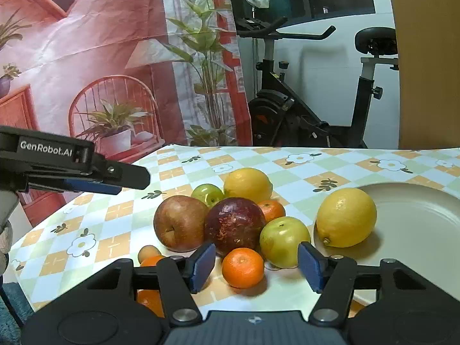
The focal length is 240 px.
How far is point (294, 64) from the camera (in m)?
1.389
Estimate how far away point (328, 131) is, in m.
0.969
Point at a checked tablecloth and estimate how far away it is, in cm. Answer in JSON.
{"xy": [336, 171], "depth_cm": 39.0}
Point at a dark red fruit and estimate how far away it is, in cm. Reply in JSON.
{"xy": [235, 226], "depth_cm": 21.5}
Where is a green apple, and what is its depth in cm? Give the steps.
Position in the image: (283, 241)
Endpoints: (271, 264), (295, 218)
Size in the image = sqrt((295 - 271)^2 + (264 - 218)^2) = 52 px
True size ≈ 4.6 cm
Distance from the camera = focal length * true size / size in the image = 240 * 4.6 / 52 = 21.2 cm
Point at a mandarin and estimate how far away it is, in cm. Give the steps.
Position in the image: (243, 268)
Endpoints: (221, 273), (264, 264)
Size in the image = sqrt((264 - 221)^2 + (273 - 264)^2) = 44 px
True size ≈ 3.8 cm
Distance from the camera = focal length * true size / size in the image = 240 * 3.8 / 44 = 20.7 cm
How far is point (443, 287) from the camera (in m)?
0.143
